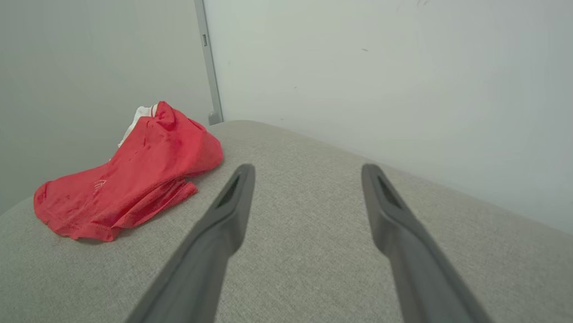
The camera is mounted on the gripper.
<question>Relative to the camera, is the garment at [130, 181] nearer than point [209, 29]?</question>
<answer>yes</answer>
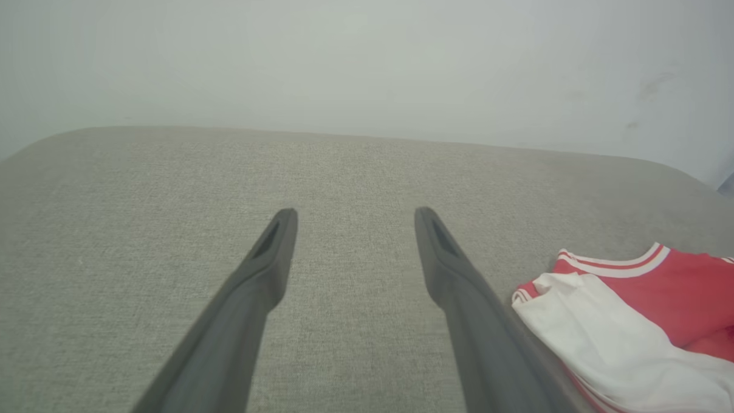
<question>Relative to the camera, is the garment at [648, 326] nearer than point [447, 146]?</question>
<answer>yes</answer>
